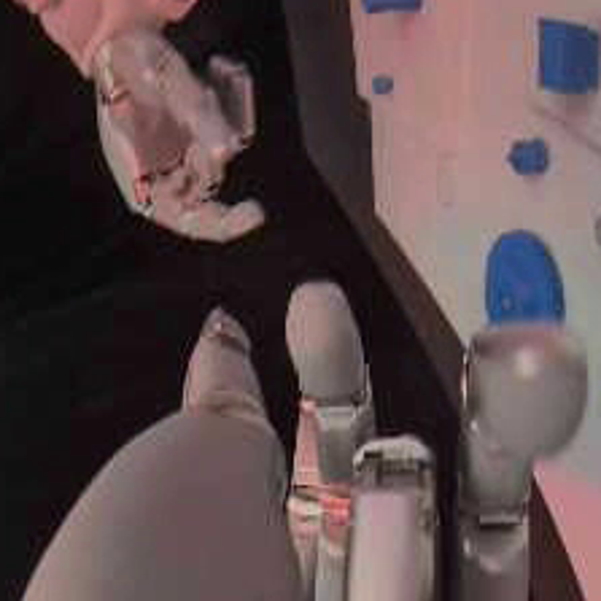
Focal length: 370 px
### From this vantage point, how far off is point [394, 39]?
10.4 in

### How far is point [381, 109] from me, looking through this camera?
13.2 in

### Tell me how far it is between point [394, 39] and point [381, 109].
2.9 in

